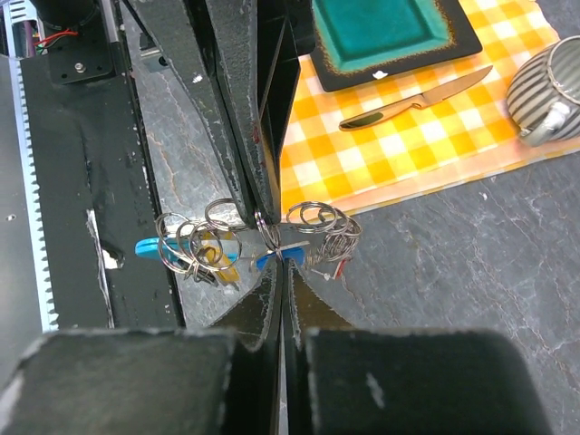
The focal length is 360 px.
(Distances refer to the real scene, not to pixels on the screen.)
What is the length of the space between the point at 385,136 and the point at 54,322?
398 millimetres

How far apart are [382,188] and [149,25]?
32.1 centimetres

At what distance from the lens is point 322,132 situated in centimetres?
40.5

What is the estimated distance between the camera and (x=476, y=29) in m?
0.452

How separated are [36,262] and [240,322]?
1.206 ft

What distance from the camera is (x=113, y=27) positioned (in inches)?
17.26

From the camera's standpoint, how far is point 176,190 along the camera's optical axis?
0.385m

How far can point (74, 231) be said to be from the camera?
0.366m

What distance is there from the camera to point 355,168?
0.395 m

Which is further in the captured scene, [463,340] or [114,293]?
[114,293]

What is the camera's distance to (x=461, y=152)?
40.5 cm

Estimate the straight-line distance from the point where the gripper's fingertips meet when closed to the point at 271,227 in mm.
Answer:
23

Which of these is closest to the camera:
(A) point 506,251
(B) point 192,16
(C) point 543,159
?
(B) point 192,16

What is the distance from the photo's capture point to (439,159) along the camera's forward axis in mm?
402

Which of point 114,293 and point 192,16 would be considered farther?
point 114,293

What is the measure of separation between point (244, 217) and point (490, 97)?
1.396 feet

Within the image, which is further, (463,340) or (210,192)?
(210,192)

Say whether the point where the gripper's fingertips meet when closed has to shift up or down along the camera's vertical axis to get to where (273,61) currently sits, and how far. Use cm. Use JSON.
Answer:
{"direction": "up", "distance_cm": 7.9}

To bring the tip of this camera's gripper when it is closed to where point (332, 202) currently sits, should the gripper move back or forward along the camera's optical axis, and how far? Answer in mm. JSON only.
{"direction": "forward", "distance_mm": 234}

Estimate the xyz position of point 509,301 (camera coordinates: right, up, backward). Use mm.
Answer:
(232, -87, -367)

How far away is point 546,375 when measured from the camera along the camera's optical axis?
0.349 metres

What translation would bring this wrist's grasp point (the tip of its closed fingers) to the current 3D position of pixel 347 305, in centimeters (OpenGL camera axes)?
(6.2, -6.8, -21.1)

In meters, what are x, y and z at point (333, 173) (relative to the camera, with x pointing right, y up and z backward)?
(0.050, 0.049, -0.392)

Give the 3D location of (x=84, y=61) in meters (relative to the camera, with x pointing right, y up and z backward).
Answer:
(-0.240, 0.185, -0.414)

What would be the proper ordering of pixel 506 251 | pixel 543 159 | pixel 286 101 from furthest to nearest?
pixel 543 159
pixel 506 251
pixel 286 101

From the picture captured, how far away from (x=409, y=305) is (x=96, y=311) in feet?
1.027

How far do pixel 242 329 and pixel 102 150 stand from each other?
1.253 feet
